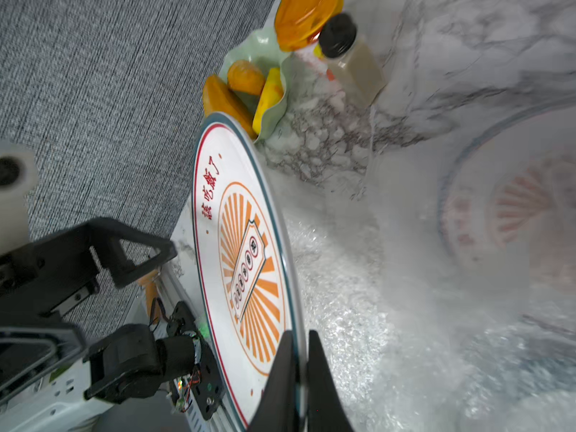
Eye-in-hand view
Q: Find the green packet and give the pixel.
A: I don't see any green packet in this image.
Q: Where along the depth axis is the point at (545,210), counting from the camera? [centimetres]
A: I'd say 20.1cm.
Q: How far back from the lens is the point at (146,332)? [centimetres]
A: Its depth is about 39.3cm.
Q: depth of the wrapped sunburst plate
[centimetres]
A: The wrapped sunburst plate sits about 19.9cm away.
